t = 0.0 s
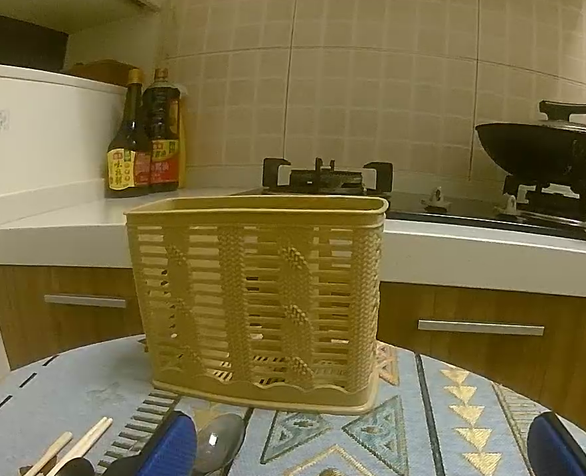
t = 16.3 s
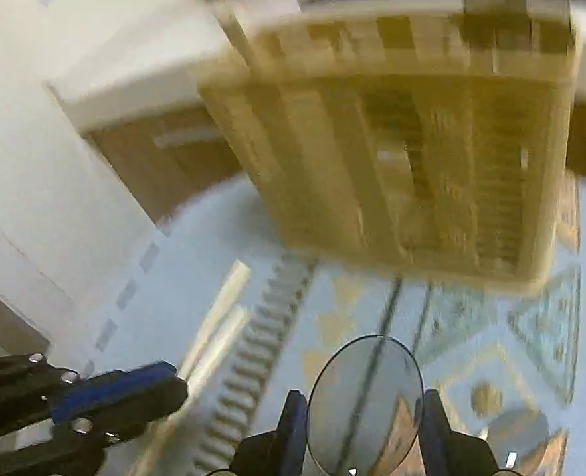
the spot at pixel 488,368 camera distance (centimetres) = 20
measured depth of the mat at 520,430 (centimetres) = 17
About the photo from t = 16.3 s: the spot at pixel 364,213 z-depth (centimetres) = 23
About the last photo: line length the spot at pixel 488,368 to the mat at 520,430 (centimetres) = 4
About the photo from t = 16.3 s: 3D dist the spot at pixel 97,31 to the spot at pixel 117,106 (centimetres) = 19
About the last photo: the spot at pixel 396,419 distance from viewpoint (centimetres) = 11
